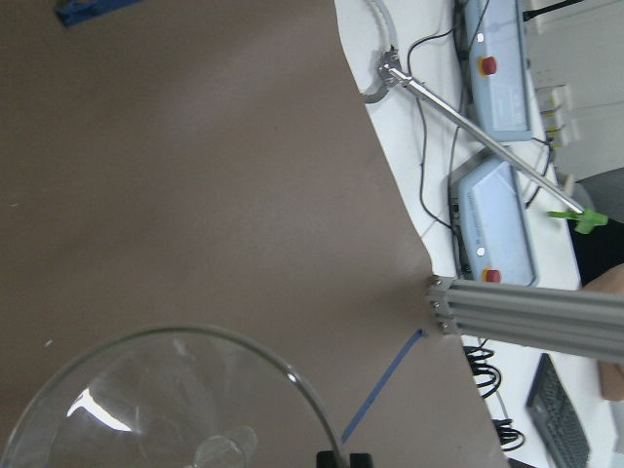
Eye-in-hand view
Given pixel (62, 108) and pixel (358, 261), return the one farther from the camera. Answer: Pixel (358, 261)
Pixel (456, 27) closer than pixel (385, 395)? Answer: No
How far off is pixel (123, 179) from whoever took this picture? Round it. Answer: 12 inches
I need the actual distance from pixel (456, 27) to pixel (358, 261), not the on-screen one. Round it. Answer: 21 inches
